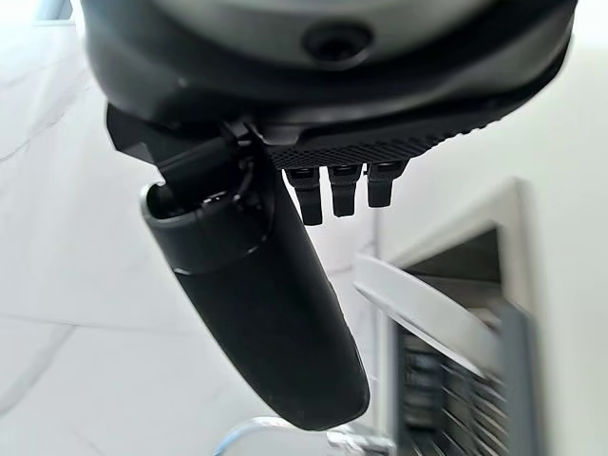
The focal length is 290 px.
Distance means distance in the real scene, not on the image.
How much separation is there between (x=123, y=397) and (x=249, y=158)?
27.27 inches

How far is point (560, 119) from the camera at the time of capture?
13.6 centimetres

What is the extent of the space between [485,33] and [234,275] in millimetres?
60

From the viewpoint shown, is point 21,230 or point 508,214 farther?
point 21,230

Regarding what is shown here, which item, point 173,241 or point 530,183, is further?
point 530,183

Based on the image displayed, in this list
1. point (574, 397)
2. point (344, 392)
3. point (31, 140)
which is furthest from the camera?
point (31, 140)

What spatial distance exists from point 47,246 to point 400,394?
2.581ft

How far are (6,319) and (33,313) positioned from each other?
0.07m

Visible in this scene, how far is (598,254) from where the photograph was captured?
113 millimetres

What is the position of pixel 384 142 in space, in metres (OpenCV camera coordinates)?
(0.018, -0.022, 0.064)

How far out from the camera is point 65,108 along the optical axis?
72.9cm

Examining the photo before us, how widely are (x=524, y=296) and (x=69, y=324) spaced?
769mm

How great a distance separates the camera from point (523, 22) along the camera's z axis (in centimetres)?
4.1

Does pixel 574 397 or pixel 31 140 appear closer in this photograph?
pixel 574 397

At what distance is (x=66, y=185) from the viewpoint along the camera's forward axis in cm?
67.9

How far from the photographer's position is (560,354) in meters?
0.13

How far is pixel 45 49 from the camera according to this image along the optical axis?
2.543 ft

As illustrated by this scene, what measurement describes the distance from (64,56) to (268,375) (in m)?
1.09

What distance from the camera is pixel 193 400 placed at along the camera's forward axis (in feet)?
1.84

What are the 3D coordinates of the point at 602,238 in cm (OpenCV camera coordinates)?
(11.8, 0.0, 11.1)

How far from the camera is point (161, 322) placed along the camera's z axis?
23.38 inches

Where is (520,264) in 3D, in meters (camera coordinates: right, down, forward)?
(0.120, 0.015, 0.159)

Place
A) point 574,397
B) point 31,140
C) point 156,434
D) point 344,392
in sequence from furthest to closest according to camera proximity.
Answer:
point 31,140
point 156,434
point 574,397
point 344,392
